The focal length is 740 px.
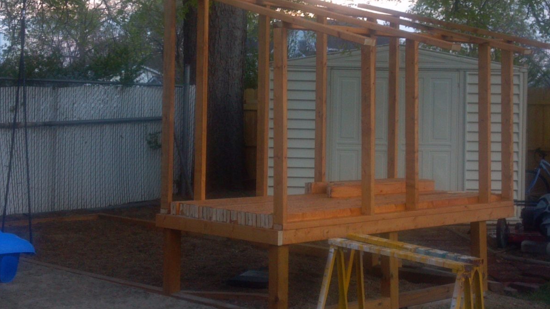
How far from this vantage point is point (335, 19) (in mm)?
5630

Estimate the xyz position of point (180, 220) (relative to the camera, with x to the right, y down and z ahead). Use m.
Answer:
(-0.75, 0.52, 5.91)

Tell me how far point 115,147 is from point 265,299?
6.03m

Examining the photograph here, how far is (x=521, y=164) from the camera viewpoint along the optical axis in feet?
33.3

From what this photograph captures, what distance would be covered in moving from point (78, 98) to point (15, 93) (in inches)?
35.8

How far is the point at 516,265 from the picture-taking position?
8.10 meters

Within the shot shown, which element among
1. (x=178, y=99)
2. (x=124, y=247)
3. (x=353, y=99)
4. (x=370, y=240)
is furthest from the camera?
(x=178, y=99)

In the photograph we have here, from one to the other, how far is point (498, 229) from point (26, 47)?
9.41 metres

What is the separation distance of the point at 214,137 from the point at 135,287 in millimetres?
6256

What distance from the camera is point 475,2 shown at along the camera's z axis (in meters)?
10.5

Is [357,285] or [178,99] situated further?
[178,99]

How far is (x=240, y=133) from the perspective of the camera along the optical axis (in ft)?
41.5

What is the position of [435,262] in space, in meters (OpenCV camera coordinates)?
(1.02, 0.69, 4.73)

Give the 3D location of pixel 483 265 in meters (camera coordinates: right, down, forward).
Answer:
(1.60, 0.85, 5.71)

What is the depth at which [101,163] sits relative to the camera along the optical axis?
11.4m

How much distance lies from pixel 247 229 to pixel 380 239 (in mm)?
951

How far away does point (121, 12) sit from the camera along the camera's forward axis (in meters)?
11.8

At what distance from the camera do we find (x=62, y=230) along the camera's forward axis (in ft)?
31.3

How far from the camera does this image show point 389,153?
6927 mm

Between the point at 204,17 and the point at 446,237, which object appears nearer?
the point at 204,17

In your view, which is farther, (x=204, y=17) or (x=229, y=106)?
(x=229, y=106)

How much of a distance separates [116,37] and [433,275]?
19312 millimetres

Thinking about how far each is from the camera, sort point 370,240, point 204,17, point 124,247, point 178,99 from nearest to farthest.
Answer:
point 370,240, point 204,17, point 124,247, point 178,99
